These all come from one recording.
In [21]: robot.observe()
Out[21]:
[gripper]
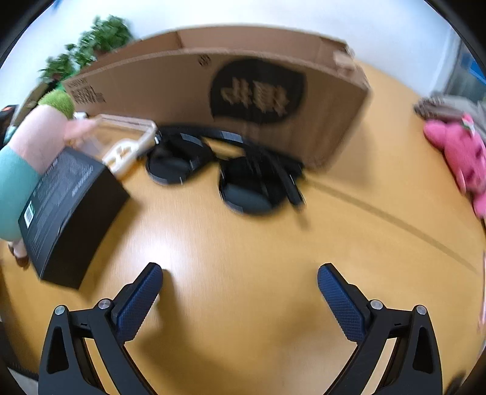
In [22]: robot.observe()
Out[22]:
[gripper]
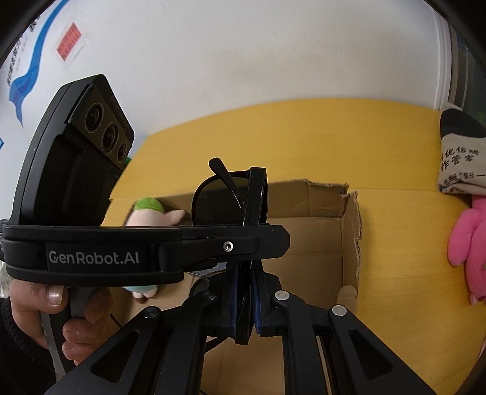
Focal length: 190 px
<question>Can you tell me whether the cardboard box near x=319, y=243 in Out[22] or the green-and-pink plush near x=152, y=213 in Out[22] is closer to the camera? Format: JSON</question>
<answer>{"value": "cardboard box"}</answer>
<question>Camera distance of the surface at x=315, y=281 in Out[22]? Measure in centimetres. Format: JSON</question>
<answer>{"value_cm": 24.3}</answer>
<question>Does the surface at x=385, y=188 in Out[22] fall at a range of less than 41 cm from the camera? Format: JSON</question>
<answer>{"value": true}</answer>
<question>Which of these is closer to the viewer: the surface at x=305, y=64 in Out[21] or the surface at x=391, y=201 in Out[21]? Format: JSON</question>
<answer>{"value": "surface at x=305, y=64 in Out[21]"}</answer>
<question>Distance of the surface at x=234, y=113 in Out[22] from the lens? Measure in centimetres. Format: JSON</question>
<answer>{"value_cm": 60.1}</answer>
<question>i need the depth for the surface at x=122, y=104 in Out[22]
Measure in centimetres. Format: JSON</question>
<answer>{"value_cm": 64.0}</answer>
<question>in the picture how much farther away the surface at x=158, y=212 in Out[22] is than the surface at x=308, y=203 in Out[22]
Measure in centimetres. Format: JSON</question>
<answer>{"value_cm": 5.3}</answer>
